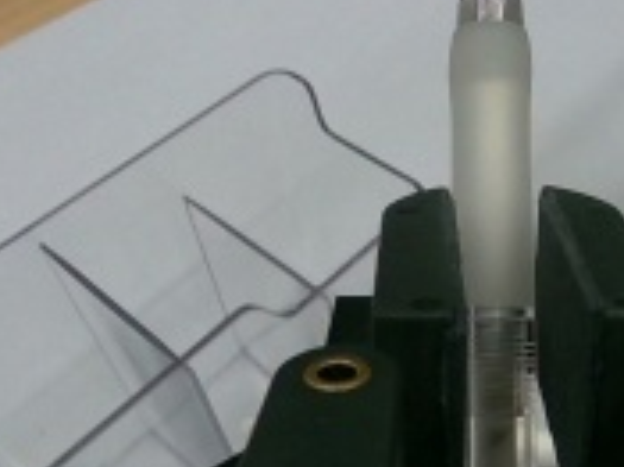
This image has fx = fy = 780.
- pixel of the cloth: not in view
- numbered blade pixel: not in view
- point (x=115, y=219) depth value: 22 centimeters
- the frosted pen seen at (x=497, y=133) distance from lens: 9 centimeters
